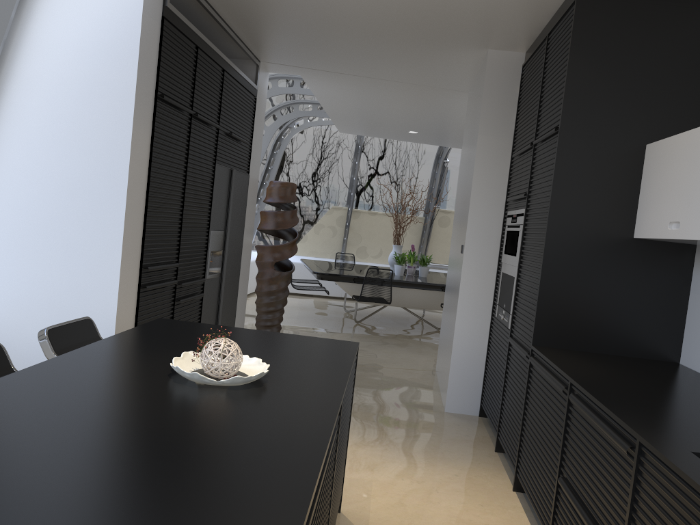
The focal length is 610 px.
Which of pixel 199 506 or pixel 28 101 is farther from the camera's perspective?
pixel 28 101

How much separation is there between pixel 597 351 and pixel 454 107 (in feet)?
14.0

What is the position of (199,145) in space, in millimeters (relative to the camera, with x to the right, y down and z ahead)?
(-1126, -876, 4531)

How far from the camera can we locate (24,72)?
11.5ft

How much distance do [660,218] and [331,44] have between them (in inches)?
122

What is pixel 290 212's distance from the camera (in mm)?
6823

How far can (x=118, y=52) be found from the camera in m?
3.44

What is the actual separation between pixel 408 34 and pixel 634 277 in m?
2.47

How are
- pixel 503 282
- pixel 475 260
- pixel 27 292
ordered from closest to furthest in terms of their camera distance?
pixel 27 292, pixel 503 282, pixel 475 260

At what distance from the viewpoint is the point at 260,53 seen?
5596 millimetres

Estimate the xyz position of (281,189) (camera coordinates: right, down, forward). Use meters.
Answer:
(-0.77, -0.82, 6.79)

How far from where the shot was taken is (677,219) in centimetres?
287

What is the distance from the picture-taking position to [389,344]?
296 inches

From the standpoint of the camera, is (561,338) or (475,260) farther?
(475,260)

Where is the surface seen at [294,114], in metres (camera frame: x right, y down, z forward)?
(-0.87, -2.30, 9.43)

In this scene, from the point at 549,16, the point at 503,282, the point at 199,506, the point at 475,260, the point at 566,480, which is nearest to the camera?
the point at 199,506

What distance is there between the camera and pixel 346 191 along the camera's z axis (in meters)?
11.5

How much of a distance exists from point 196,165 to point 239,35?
134 cm

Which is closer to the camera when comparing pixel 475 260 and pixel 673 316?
pixel 673 316

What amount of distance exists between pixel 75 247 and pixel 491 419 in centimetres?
304

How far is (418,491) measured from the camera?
11.0ft

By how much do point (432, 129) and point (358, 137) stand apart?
2.57 meters

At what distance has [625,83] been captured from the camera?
3321 millimetres
